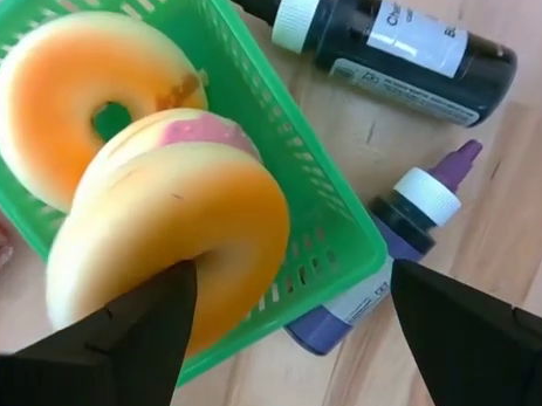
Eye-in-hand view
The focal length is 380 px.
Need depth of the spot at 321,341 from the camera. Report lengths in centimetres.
around 16.9 cm

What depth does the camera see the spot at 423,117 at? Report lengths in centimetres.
around 18.0 cm

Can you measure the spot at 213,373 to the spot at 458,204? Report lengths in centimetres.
around 15.5 cm

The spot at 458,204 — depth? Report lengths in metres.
around 0.162 m

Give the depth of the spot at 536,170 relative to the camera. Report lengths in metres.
around 0.184 m

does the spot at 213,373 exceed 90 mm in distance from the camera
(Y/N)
Y

